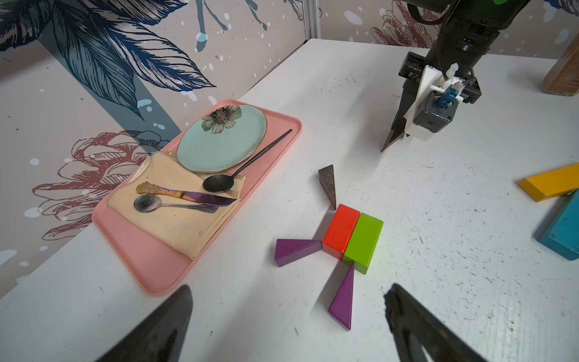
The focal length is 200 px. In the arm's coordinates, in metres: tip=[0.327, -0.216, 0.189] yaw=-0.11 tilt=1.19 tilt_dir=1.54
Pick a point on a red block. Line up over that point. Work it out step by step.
Red block: pixel (344, 220)
Going straight down, the gripper lands at: (320, 334)
Gap right in the picture: about 0.046 m
Gap up in the picture: about 0.111 m
Picture right, in the arm's axes = (cos(yaw), sin(yaw)) = (cos(-0.11), sin(-0.11)) = (0.994, -0.110)
Picture up, in the arm's axes = (-sin(yaw), cos(yaw)) = (0.110, 0.994)
Move = gap right * picture right + gap up * picture up = 0.046 * (0.994, -0.110) + 0.111 * (0.110, 0.994) = (0.058, 0.105) m
New position = tip + move = (0.327, -0.216) + (0.058, 0.105) = (0.385, -0.111) m
Distance to move = sqrt(0.058^2 + 0.105^2) = 0.120 m
Lined up before the move (within 0.02 m)? 0.120 >= 0.02, so no
